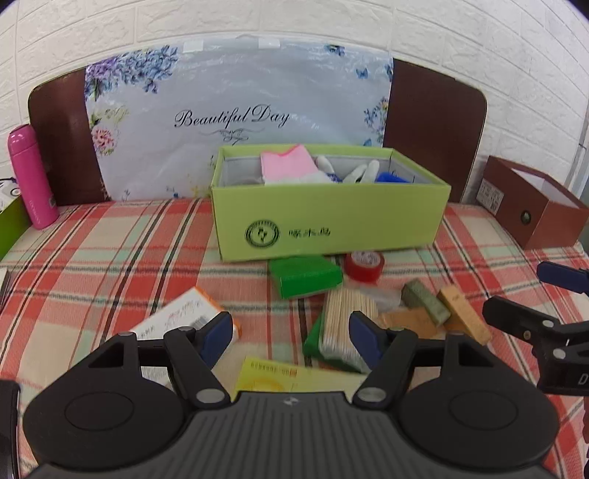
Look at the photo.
1. Distance of the surface at (106,106) from the lens, in centimetres?
31.2 centimetres
2. If you measured from the camera, would the surface at (144,123) or the surface at (262,361) be closer?
The surface at (262,361)
3. Estimate depth: the surface at (242,85). Use centimetres.
33.4 centimetres
4. Find out if the surface at (446,143) is farther than 100 centimetres from the camera
(Y/N)
N
5. Can you tell how far the surface at (429,282) is from the camera, in centimetres?
31.3 centimetres
6. What's the distance to the surface at (524,220) from the camera position, in centimetres?
36.0 centimetres
7. Work out how far the surface at (262,361) is from the surface at (242,85). Use centimetres.
35.0 centimetres
8. How far apart, point to point, are the surface at (429,282) and the surface at (446,143), in centimetres?
27.1 centimetres
